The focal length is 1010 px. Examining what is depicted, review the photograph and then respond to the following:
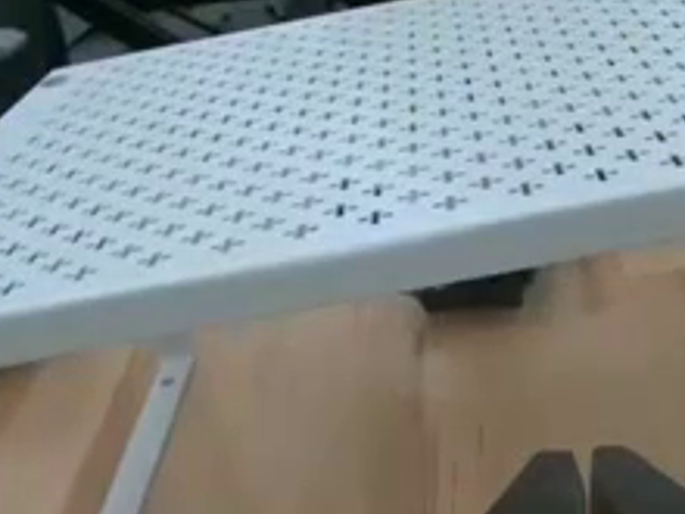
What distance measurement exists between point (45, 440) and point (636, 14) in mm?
294

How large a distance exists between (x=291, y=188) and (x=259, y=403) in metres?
0.20

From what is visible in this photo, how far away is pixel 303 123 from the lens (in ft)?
0.93

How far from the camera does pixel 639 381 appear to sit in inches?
14.59

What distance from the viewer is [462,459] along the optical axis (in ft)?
1.17

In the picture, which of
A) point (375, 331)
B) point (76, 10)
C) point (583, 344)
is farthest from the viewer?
point (76, 10)

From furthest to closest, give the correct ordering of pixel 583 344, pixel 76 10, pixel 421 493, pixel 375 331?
pixel 76 10, pixel 375 331, pixel 583 344, pixel 421 493

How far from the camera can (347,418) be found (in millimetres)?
397

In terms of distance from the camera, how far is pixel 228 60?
0.37 meters

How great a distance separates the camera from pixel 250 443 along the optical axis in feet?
1.31

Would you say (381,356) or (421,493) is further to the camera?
(381,356)

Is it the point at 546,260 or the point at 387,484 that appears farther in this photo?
the point at 387,484

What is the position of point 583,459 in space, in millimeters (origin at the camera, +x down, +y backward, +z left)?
(70, -337, -84)

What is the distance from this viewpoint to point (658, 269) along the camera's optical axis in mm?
443

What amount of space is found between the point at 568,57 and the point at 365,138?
0.07m

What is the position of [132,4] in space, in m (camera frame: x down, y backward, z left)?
(-0.175, -0.745, 0.142)

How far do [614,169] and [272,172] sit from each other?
3.45 inches

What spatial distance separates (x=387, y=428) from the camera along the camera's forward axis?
0.39m

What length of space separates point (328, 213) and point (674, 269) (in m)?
0.26

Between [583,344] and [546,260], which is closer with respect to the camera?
[546,260]

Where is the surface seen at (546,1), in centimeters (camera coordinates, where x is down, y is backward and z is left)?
(-8.9, -35.3, -7.3)

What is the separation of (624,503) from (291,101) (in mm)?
238

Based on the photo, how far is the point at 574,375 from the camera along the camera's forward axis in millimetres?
384
